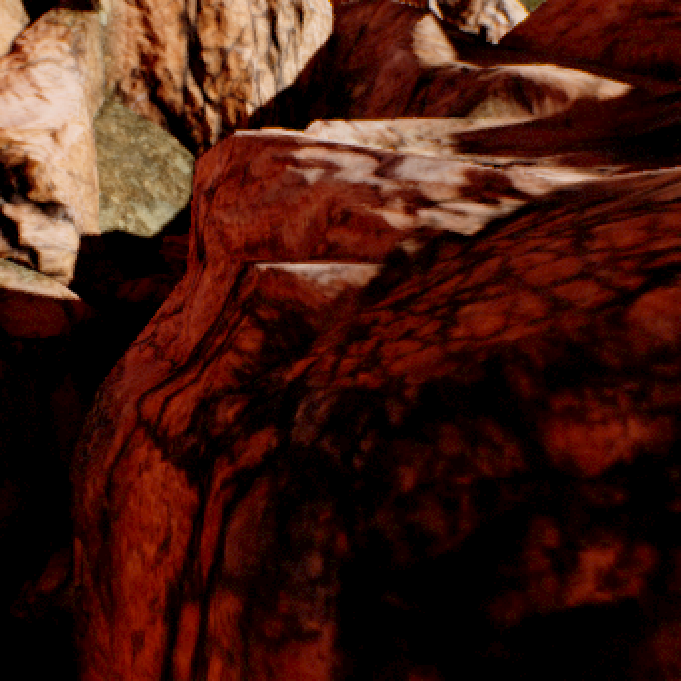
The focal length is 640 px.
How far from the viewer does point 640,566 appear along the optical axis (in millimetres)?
4346

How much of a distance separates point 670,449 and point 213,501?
3.63m

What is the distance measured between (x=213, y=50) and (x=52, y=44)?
5.88 meters

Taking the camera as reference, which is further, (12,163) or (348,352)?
(12,163)

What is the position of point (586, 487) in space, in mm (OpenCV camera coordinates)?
(1585, 984, 4547)

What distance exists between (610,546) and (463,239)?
382 centimetres

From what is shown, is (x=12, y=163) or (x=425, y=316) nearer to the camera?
(x=425, y=316)

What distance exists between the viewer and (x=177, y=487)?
702 centimetres

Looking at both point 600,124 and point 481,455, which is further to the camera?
point 600,124

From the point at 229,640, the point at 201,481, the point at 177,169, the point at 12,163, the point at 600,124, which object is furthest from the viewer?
the point at 177,169

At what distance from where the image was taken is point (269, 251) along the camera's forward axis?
8.99 m

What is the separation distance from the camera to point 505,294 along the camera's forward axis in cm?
545

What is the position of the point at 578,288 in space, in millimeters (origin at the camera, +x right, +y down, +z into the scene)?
(1687, -373, 5012)

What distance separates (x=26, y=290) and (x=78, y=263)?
2.63 m

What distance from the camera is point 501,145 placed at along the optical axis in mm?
16599

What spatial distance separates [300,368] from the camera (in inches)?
254

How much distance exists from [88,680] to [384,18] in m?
26.9

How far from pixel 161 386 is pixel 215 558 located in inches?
154

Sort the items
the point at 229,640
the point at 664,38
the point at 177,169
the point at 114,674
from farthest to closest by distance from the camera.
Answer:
the point at 664,38 → the point at 177,169 → the point at 114,674 → the point at 229,640

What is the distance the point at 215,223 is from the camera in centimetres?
1010

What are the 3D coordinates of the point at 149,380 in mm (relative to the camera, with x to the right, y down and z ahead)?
(-3022, 629, 9567)

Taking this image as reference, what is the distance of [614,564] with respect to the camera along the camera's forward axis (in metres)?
4.42

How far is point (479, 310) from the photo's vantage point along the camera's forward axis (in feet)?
18.0
